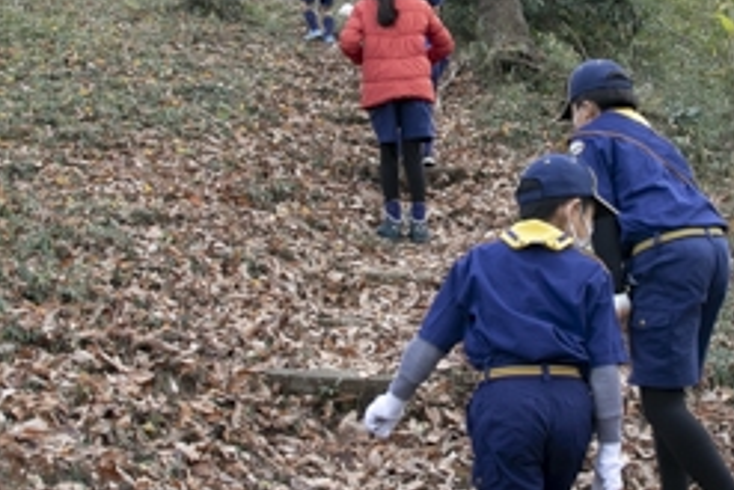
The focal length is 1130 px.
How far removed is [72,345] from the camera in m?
5.98

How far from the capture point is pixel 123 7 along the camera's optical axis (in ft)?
46.7

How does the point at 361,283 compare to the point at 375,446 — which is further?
the point at 361,283

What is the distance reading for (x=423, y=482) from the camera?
18.1 ft

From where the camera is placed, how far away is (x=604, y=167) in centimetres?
441

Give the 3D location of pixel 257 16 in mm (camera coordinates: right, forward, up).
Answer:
(-1353, 14160, 2864)

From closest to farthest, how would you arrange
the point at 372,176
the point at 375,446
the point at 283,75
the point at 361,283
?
the point at 375,446, the point at 361,283, the point at 372,176, the point at 283,75

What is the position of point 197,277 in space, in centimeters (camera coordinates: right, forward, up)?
(-102, 710, -19)

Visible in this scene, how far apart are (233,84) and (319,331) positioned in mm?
4776

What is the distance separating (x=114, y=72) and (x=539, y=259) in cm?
795

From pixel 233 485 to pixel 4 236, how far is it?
2.59m

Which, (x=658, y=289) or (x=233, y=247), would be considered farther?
(x=233, y=247)

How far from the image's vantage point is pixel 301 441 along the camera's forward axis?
5772 mm

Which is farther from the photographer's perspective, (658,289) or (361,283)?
(361,283)

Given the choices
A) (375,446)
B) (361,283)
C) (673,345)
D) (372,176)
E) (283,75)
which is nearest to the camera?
(673,345)

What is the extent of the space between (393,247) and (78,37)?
5376mm

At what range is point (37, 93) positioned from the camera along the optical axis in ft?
32.5

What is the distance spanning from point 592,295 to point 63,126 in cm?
645

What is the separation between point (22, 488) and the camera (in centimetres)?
474

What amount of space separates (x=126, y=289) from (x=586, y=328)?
371 centimetres

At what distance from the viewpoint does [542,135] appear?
10.3 m

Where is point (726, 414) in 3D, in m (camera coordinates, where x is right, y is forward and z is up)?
(1.94, 5.98, -0.91)

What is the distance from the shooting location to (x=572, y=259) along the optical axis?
3.67 meters
